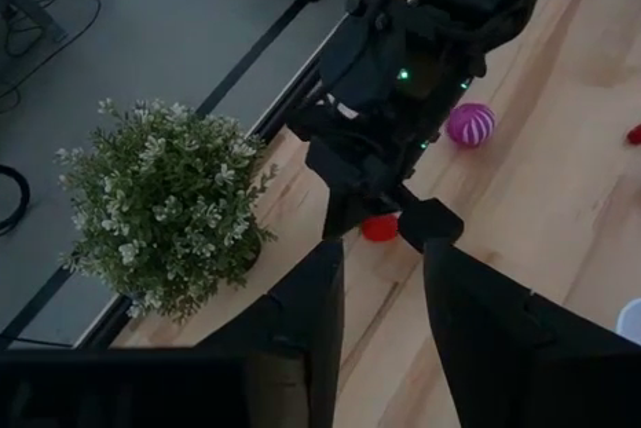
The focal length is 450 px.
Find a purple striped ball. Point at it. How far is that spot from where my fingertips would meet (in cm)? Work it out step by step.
Where the fingertips would meet: pixel (384, 262), depth ≈ 11.0 cm
Purple striped ball: pixel (472, 119), depth ≈ 48.3 cm
Ahead = object depth - fingertip depth = 48.3 - 11.0 = 37.3 cm
Right of the fingertips ≈ 13.0 cm
Down from the fingertips ≈ -9.0 cm
Distance = sqrt(ahead^2 + right^2 + down^2) = sqrt(37.3^2 + 13.0^2 + (-9.0)^2) = 40.5 cm
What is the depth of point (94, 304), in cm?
151.5
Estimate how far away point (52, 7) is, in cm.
259.2
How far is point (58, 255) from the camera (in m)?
1.658
